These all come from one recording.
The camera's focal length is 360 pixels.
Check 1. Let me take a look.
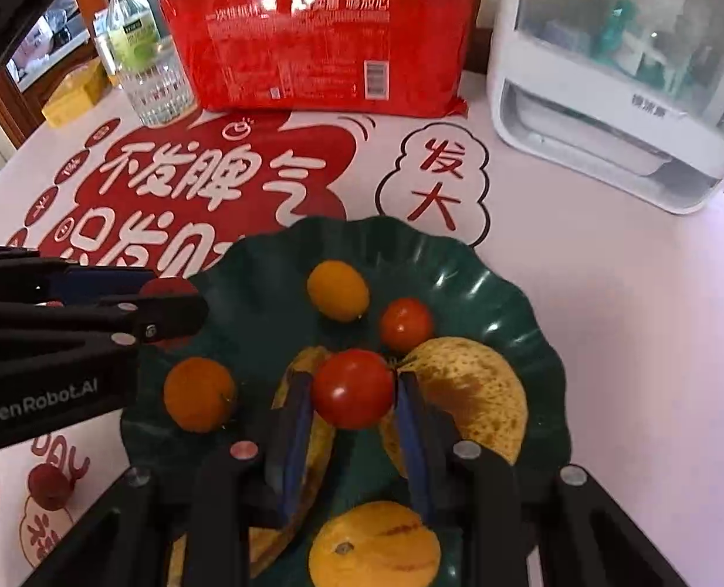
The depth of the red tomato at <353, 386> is 10.7 centimeters.
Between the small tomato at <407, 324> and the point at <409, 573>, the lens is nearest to the point at <409, 573>.
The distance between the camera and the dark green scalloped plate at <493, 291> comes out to 19.4 centimeters.
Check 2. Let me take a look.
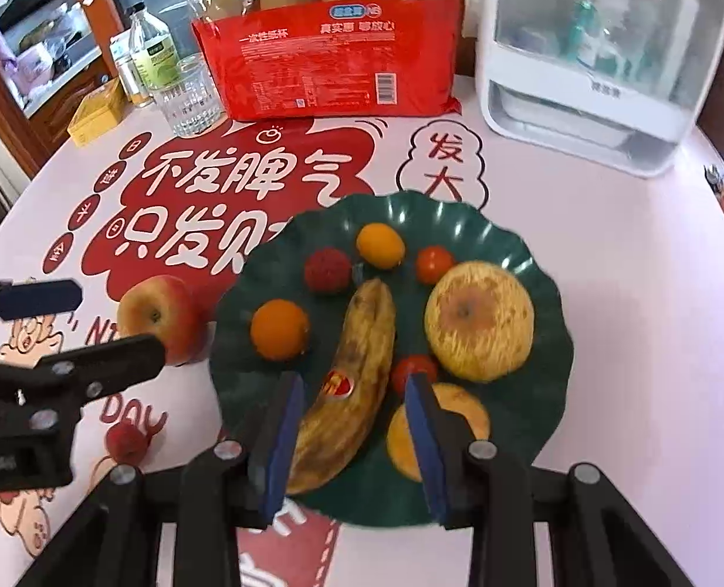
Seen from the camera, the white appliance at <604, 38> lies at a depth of 21.3 centimeters.
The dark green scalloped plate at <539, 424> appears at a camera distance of 18.5 centimeters.
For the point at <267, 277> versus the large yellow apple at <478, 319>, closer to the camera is the large yellow apple at <478, 319>.
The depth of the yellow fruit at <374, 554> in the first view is 10.9 centimeters.
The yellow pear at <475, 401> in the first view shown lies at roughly 12.8 centimeters from the camera.
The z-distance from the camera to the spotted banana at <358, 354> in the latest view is 20.2 centimeters.
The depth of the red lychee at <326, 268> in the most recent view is 24.9 centimeters.
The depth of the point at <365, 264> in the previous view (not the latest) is 21.7 centimeters.
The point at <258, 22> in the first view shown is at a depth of 23.3 centimeters.
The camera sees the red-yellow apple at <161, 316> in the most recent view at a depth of 21.7 centimeters.
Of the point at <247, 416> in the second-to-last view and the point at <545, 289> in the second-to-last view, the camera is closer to the point at <247, 416> in the second-to-last view.
